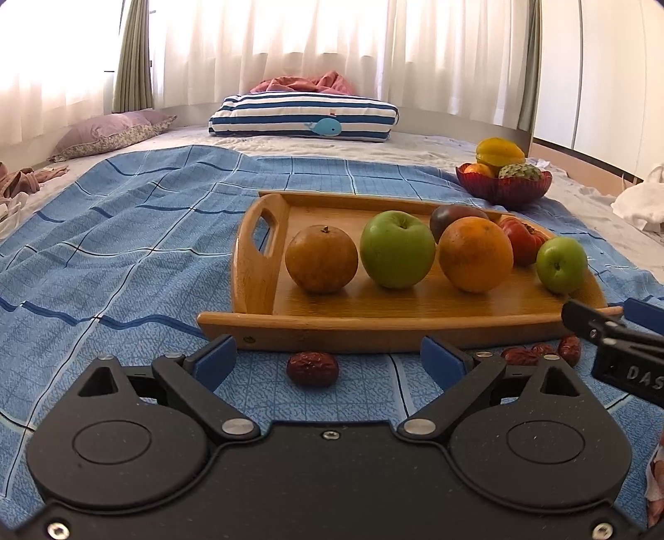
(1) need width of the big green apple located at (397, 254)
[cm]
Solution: 5.9 cm
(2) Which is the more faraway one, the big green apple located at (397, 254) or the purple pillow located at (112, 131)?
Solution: the purple pillow
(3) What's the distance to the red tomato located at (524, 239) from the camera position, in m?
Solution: 0.293 m
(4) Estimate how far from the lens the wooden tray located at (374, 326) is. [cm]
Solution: 18.3 cm
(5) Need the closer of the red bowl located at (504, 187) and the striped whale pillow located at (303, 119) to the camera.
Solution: the red bowl
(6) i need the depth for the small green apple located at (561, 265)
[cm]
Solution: 23.8 cm
